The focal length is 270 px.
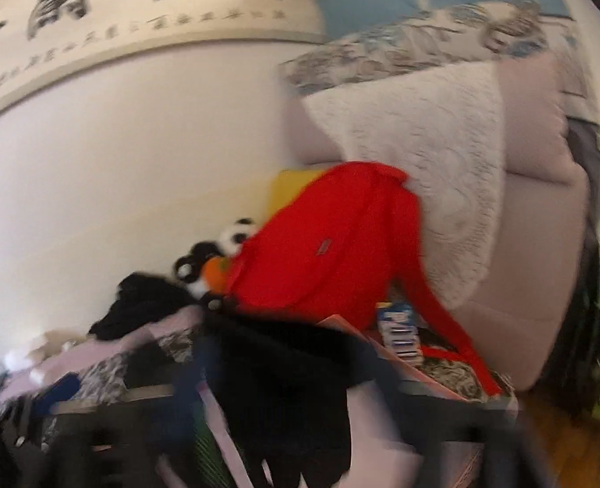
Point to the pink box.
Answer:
[430, 381]

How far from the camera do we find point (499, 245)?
41.0 cm

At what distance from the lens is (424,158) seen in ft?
1.68

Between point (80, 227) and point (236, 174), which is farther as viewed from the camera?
point (236, 174)

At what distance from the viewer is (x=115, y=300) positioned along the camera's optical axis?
73.5 centimetres

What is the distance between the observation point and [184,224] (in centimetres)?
82.8

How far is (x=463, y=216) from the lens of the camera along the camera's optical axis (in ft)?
1.55

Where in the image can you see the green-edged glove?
(208, 459)

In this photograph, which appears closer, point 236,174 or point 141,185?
point 141,185

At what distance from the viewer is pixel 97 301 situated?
701mm

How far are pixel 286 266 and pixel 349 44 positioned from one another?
62.1cm

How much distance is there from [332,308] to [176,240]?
56.3cm

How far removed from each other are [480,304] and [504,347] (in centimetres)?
10.9

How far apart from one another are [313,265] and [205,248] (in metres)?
0.36

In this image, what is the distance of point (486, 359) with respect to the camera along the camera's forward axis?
0.45 meters

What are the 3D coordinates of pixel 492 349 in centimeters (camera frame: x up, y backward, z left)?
(-20.8, -43.9, -40.9)

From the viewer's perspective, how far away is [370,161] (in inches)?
24.82

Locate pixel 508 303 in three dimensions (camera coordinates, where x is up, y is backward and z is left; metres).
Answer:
(-0.102, -0.403, -0.403)

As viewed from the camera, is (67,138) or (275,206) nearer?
(67,138)
